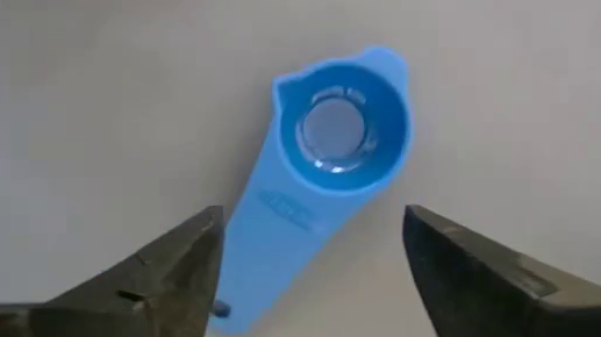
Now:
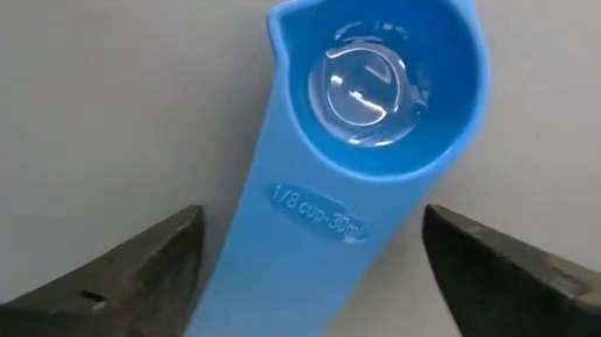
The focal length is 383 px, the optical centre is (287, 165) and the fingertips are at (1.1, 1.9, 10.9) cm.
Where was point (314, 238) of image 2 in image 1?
[294, 225]
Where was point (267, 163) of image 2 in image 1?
[262, 176]
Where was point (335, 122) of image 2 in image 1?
[312, 152]
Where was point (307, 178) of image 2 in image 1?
[287, 189]
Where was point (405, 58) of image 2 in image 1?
[363, 113]
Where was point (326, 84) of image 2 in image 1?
[307, 127]
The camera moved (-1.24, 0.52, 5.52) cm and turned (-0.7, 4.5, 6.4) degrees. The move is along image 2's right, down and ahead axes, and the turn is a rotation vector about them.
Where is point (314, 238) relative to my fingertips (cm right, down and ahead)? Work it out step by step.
Same point in image 1: (294, 225)
Lens distortion: small
With the camera's turn undone = (294, 225) rotated by (0.7, -4.5, -6.4) degrees = (270, 221)
Parallax in x = 270 - 314 = -44 px
Pixels from centre = 270 - 287 = -17 px
Depth = (focal length * move right - pixels from centre * move ahead) / parallax = (383 * (-1.24) - (-17) * 5.52) / (-44) = (-474.92 - (-93.84)) / (-44) = -381.08 / (-44) = 8.7 cm
Right of the camera = (x - centre x) * depth / focal length = (314 - 287) * 8.7 / 383 = 0.6 cm
Down from the camera = (y - centre y) * depth / focal length = (238 - 165) * 8.7 / 383 = 1.7 cm
Offset = (right, down, depth) - fingertips = (0.6, 1.7, 8.7) - (1.1, 1.9, 10.9) = (-0.5, -0.2, -2.2) cm
Between the fingers? yes
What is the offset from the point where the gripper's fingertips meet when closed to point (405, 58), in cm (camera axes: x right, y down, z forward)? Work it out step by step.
Same point in image 1: (363, 113)
Lens distortion: small
With the camera's turn undone = (363, 113) rotated by (0.7, -4.5, -6.4) degrees = (326, 102)
Parallax in x = 326 - 405 = -79 px
Pixels from centre = 326 - 287 = 39 px
Depth = (focal length * move right - pixels from centre * move ahead) / parallax = (383 * (-1.24) - 39 * 5.52) / (-79) = (-474.92 - 215.28) / (-79) = -690.2 / (-79) = 8.7 cm
Right of the camera = (x - centre x) * depth / focal length = (405 - 287) * 8.7 / 383 = 2.7 cm
Down from the camera = (y - centre y) * depth / focal length = (58 - 165) * 8.7 / 383 = -2.4 cm
Offset = (right, down, depth) - fingertips = (2.7, -2.4, 8.7) - (1.1, 1.9, 10.9) = (1.6, -4.3, -2.2) cm
Between the fingers? no
